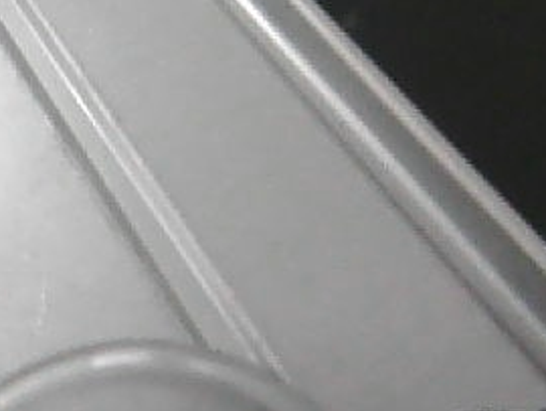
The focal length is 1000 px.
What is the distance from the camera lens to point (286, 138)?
0.650 ft

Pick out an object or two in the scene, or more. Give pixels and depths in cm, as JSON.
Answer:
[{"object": "silver tray", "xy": [98, 33], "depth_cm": 21.2}]

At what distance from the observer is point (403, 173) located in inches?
7.61

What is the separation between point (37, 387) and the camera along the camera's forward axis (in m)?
0.174

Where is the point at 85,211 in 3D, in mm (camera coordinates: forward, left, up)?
(188, 35, -1)

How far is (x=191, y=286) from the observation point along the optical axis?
18.1 centimetres

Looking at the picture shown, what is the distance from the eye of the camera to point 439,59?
204 millimetres

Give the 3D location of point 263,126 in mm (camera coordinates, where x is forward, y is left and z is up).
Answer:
(200, 2, 16)

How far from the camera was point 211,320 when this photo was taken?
0.582ft

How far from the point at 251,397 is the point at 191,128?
0.057 metres

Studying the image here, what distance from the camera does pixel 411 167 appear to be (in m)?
0.191

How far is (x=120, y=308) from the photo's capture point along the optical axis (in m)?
0.179

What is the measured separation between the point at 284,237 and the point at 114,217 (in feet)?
0.105

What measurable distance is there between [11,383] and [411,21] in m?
0.107

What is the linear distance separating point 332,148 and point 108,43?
0.054m
